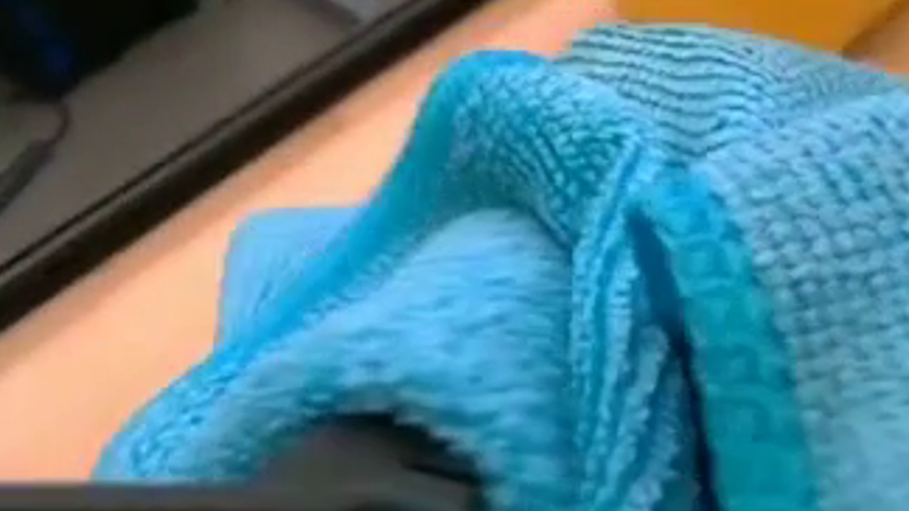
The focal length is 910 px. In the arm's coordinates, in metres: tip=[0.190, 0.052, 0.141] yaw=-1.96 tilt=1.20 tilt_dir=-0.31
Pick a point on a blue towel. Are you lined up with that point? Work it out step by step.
Blue towel: at (680, 282)
Where the gripper would land if lowered vertically: (619, 298)
Offset right in the image ~ 0.007 m
Offset up in the image ~ -0.024 m
Image right, in the arm's axes = (cos(yaw), sin(yaw)) = (cos(-1.96), sin(-1.96)) = (-0.379, -0.925)
Image up, in the arm's axes = (-sin(yaw), cos(yaw)) = (0.925, -0.379)
Move = offset right * image right + offset up * image up = 0.007 * (-0.379, -0.925) + (-0.024) * (0.925, -0.379) = (-0.025, 0.003) m
Target = tip + move = (0.190, 0.052) + (-0.025, 0.003) = (0.165, 0.055) m
Distance to move = sqrt((-0.025)**2 + 0.003**2) = 0.025 m
Lined up (within 0.02 m)? 0.025 >= 0.02, so no
